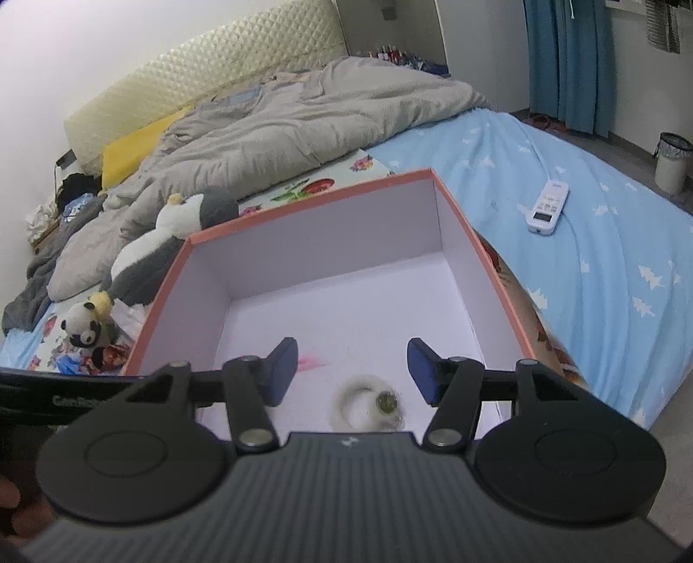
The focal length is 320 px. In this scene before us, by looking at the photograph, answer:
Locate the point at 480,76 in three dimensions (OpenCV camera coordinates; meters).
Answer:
(0.781, -1.163, 1.595)

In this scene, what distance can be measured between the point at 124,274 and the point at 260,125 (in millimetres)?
486

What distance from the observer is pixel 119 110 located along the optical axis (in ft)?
4.45

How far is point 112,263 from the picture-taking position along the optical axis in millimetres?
594

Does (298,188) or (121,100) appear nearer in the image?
(298,188)

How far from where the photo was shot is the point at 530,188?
0.45 meters

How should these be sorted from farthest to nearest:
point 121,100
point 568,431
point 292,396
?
point 121,100 → point 292,396 → point 568,431

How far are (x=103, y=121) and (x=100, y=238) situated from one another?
52.37 inches

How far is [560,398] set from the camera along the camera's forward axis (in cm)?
6.7

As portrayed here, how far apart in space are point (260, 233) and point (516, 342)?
0.30 metres

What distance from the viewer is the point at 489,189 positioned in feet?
1.54

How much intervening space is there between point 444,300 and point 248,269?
0.800 feet

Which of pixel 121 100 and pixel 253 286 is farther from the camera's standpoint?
pixel 121 100

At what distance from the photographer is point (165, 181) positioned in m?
0.60

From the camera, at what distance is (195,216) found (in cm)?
47.3

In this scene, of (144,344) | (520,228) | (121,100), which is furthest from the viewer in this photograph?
(121,100)

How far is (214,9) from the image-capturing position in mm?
1288

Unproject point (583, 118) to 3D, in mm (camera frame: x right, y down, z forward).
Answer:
(1472, -946, 1488)

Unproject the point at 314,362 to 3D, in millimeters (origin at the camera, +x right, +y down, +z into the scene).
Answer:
(-40, 101, 329)

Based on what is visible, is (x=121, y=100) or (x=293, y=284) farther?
(x=121, y=100)

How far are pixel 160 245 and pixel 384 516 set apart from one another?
507 mm

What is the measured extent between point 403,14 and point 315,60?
649 millimetres

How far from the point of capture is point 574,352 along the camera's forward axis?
0.25 metres
